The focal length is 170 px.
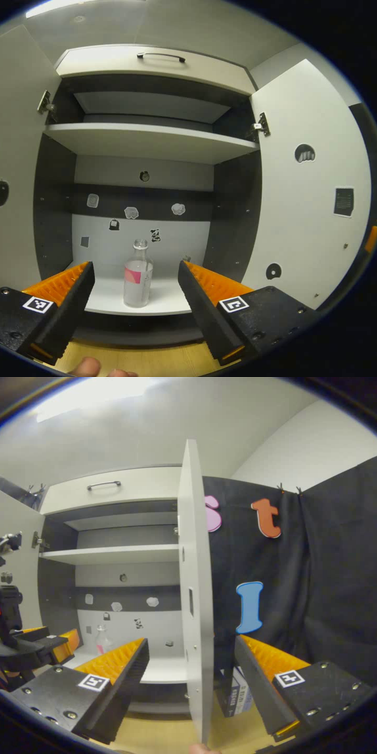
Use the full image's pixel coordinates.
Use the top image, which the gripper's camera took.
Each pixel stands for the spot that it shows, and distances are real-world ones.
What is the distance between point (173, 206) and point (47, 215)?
1.231 ft

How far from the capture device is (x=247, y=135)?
39.2 cm

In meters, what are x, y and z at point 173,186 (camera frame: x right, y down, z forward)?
(-0.050, -0.009, 0.543)

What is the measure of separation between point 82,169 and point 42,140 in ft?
0.800

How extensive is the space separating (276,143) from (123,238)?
518 mm

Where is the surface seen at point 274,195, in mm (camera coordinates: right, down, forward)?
(177, 13, 305)

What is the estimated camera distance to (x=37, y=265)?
0.191 m

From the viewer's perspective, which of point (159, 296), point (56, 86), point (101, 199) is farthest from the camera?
point (101, 199)

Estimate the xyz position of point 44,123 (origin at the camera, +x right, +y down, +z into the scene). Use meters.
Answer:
(-0.258, -0.150, 0.205)

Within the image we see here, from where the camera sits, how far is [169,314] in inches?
10.99

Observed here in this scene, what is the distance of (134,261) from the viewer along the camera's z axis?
281 mm

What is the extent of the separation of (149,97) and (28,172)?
0.384 metres

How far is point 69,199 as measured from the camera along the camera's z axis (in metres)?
0.404

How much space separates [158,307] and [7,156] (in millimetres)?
447

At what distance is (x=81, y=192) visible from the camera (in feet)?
1.474

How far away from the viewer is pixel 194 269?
0.132 metres

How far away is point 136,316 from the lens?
25.8 centimetres

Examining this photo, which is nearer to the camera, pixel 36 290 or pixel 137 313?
pixel 36 290

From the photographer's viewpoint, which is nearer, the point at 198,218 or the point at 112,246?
the point at 112,246

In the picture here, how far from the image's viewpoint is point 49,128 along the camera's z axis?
22.5 centimetres

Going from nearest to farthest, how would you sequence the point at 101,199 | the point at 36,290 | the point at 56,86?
1. the point at 36,290
2. the point at 56,86
3. the point at 101,199

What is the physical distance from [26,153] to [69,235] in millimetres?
362

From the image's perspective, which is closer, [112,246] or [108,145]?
[108,145]
